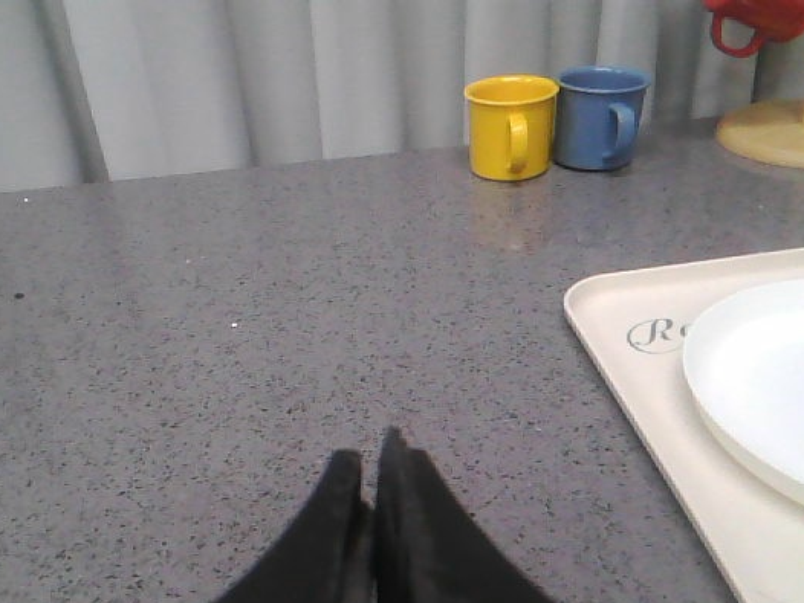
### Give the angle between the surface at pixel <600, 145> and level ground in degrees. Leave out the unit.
83

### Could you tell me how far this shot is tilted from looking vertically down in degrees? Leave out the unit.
60

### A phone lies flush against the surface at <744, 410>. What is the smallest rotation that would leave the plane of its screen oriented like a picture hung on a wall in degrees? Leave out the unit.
89

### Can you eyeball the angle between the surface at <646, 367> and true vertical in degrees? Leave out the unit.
89

